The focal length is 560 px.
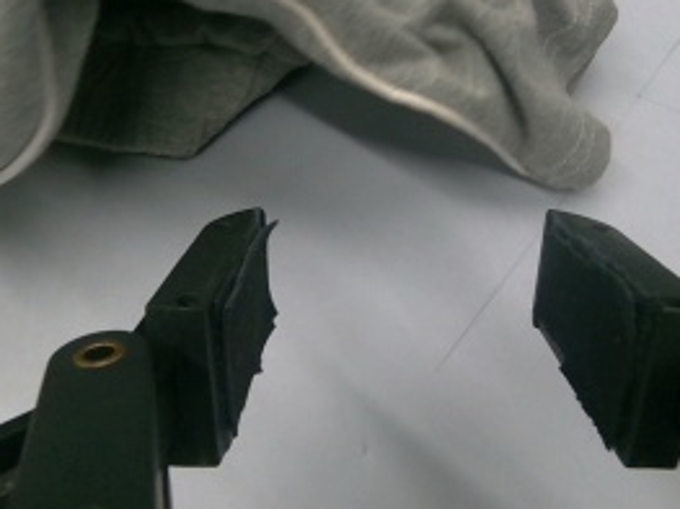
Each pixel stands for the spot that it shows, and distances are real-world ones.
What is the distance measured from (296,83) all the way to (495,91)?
9.4 cm

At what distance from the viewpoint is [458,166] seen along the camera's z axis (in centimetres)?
19.3

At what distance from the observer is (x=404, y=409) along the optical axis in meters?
0.148

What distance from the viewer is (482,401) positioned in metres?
0.147

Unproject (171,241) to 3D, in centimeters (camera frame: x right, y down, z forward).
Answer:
(-5.4, -0.4, 18.4)

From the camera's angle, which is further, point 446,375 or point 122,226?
point 122,226

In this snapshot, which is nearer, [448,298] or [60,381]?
[60,381]

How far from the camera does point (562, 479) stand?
13.5cm

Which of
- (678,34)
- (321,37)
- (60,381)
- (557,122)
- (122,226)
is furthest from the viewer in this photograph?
(678,34)

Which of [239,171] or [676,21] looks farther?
[676,21]

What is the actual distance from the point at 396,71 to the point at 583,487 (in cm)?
11.2

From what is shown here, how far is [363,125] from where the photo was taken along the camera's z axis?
20.7 centimetres

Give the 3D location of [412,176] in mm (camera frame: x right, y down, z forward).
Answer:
(25, -27, 192)

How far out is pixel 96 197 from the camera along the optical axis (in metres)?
0.197

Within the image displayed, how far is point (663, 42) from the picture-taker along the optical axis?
223mm

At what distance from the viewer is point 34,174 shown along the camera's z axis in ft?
0.677

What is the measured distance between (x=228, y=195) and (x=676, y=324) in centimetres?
15.0

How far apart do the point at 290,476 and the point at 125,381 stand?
8.6 cm

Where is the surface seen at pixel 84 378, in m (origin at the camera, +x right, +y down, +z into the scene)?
(-0.029, 0.014, 0.066)

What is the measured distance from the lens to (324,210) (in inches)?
7.35

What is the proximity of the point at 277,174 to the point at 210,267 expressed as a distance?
118 mm

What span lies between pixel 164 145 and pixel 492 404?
14.2 centimetres

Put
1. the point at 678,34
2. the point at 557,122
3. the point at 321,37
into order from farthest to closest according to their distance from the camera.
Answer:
the point at 678,34 > the point at 557,122 > the point at 321,37
